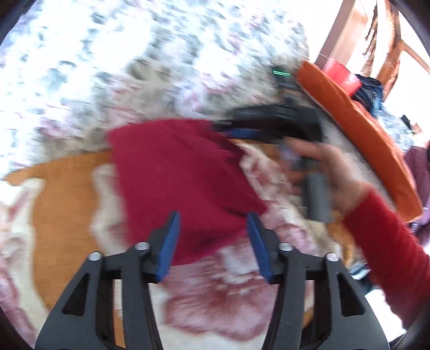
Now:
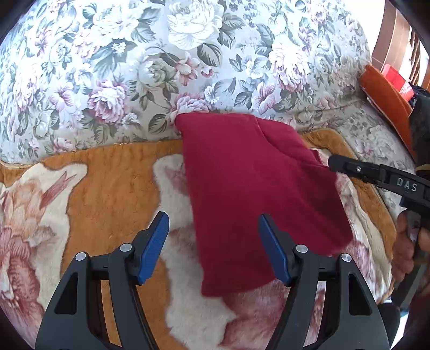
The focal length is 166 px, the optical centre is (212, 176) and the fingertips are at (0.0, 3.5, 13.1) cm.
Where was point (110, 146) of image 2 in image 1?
[57, 160]
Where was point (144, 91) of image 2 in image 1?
[84, 108]
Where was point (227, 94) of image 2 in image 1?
[154, 104]
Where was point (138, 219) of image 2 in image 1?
[84, 222]
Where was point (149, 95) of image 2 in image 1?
[88, 112]
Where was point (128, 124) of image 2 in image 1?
[73, 139]
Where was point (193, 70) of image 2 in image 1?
[126, 86]
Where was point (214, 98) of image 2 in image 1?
[143, 108]
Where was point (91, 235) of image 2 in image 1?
[50, 240]
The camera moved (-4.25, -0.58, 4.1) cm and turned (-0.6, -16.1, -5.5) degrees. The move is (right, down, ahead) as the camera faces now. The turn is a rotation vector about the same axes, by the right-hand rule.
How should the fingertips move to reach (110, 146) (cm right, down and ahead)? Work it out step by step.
Same point in image 1: (57, 160)
Lens distortion: too large to triangulate
Estimated depth ≈ 26.7 cm
Right of the camera ≈ -19.5 cm
Down from the camera ≈ -5.7 cm
From the fingertips = (right, down, depth) - fingertips = (-19.5, -5.7, 26.7) - (0.0, 3.5, 13.1) = (-19.5, -9.2, 13.6) cm
Between the fingers? no
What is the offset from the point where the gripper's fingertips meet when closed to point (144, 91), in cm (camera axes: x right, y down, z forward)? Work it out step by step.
Same point in image 1: (84, 108)
Lens distortion: too large to triangulate
Estimated depth ≈ 23.6 cm
Right of the camera ≈ -11.6 cm
Down from the camera ≈ -14.4 cm
From the fingertips = (right, down, depth) - fingertips = (-11.6, -14.4, 23.6) - (0.0, 3.5, 13.1) = (-11.6, -17.9, 10.5) cm
Between the fingers? no
